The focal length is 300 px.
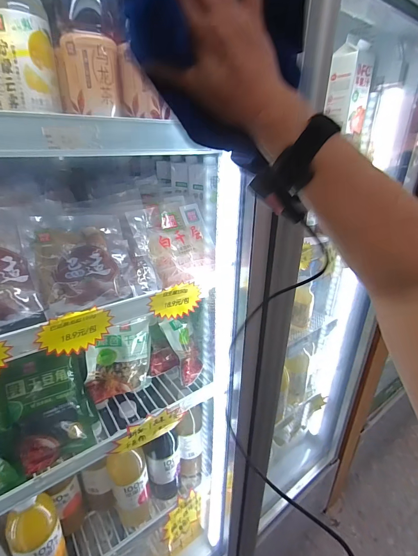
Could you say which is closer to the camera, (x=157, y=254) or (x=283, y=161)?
(x=283, y=161)

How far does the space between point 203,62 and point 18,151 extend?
0.662 feet

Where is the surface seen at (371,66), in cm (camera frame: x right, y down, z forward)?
(38.7, -50.5, 70.9)

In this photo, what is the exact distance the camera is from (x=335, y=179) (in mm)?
259

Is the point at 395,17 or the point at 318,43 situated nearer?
the point at 318,43

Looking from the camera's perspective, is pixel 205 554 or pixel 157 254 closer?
pixel 157 254

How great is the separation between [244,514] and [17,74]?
3.430 feet

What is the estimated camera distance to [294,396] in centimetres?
101.4

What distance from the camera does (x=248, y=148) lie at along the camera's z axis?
1.020ft

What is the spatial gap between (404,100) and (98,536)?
1241 millimetres

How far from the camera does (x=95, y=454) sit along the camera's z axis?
49.5 cm

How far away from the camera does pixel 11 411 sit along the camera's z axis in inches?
18.89

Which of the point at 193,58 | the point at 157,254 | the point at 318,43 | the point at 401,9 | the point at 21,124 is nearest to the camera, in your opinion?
the point at 193,58

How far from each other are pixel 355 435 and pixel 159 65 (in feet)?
4.801

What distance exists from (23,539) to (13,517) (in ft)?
0.146

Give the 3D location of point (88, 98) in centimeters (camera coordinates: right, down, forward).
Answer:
(-18.1, -27.0, 44.7)

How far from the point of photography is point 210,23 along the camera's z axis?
9.75 inches

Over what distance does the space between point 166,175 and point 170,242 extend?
233 millimetres

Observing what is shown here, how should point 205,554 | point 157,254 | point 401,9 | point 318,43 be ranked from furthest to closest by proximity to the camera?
point 205,554, point 401,9, point 157,254, point 318,43

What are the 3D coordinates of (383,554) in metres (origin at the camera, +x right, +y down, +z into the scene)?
(0.706, 1.122, 1.208)

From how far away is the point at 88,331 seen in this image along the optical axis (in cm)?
41.3

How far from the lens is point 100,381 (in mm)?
596

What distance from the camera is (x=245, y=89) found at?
26.5 cm
